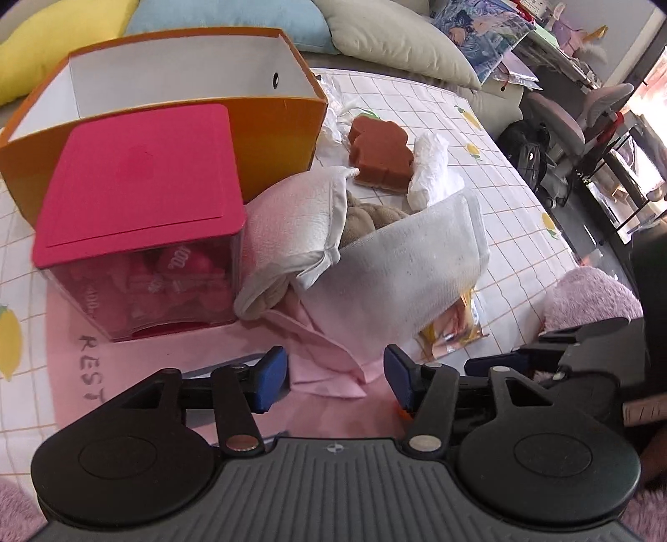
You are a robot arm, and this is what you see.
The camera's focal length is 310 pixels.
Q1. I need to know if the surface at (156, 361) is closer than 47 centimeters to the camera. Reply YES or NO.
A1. YES.

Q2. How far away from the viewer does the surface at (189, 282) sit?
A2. 17.3 centimeters.

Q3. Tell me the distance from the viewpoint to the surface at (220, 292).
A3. 19.5 centimeters.

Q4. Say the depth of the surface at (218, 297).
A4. 19.9 centimeters.

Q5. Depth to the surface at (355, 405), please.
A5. 22.7 centimeters.

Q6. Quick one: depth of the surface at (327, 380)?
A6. 22.7 centimeters.

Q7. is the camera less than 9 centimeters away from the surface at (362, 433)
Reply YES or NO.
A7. NO.

